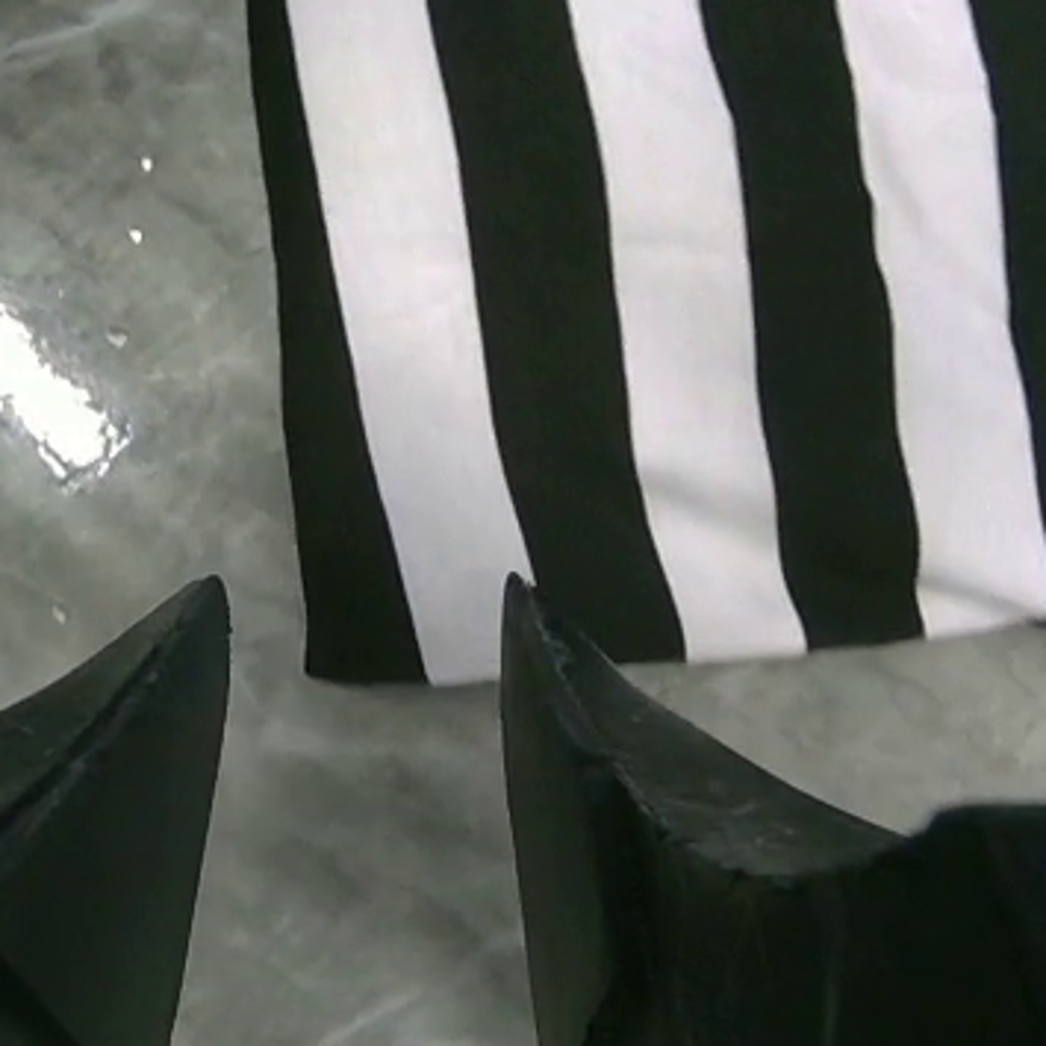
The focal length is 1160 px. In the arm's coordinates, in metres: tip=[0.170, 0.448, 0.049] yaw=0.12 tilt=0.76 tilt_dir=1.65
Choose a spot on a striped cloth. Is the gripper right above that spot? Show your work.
Striped cloth: pixel (794, 166)
Spot straight below the gripper: (359, 563)
Error right in the image ≈ 0.065 m
Error up in the image ≈ 0.060 m
Image right, in the arm's axes = (cos(yaw), sin(yaw)) = (cos(0.12), sin(0.12)) = (0.993, 0.120)
Image up, in the arm's axes = (-sin(yaw), cos(yaw)) = (-0.120, 0.993)
Move = error right × image right + error up × image up = 0.065 × (0.993, 0.120) + 0.060 × (-0.120, 0.993) = (0.057, 0.067) m
New position = tip + move = (0.170, 0.448) + (0.057, 0.067) = (0.227, 0.515) m
Distance to move = √(0.057² + 0.067²) = 0.088 m
Lined up (within 0.02 m)? 0.088 ≥ 0.02, so no
